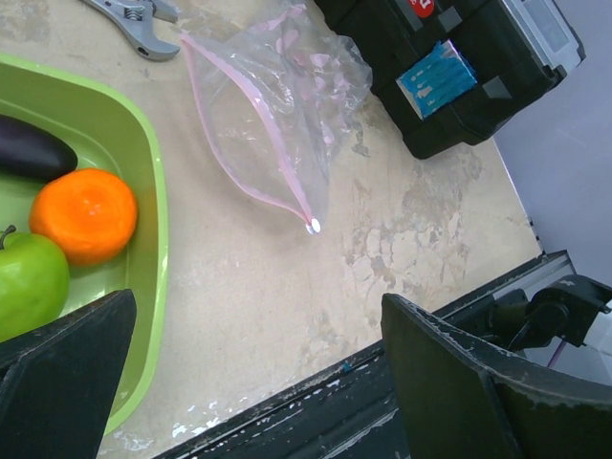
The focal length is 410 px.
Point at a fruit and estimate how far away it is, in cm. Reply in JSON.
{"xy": [84, 210], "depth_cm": 32.1}
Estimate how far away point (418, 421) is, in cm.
10.8
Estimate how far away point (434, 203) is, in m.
0.63
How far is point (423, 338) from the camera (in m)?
0.10
